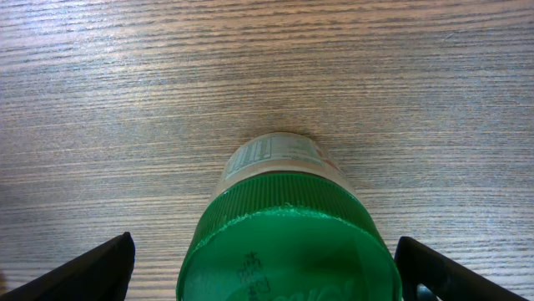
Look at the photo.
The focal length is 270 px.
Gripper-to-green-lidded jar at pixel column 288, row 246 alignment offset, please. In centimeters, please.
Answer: Right: 0.7 centimetres, up: 1.7 centimetres.
